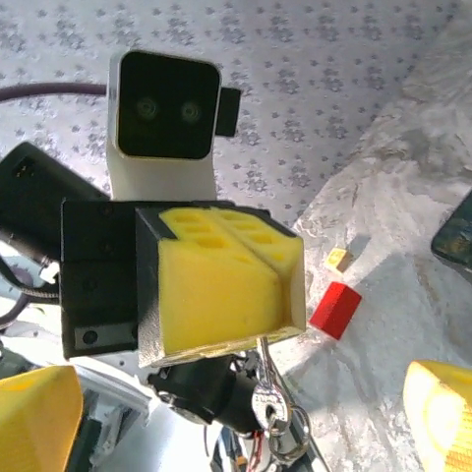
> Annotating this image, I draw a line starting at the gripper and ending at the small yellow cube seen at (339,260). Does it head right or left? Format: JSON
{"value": "right"}
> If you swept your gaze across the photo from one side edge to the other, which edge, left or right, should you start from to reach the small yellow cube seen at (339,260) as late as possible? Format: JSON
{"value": "left"}
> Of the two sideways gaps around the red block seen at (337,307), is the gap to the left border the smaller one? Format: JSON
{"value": "no"}
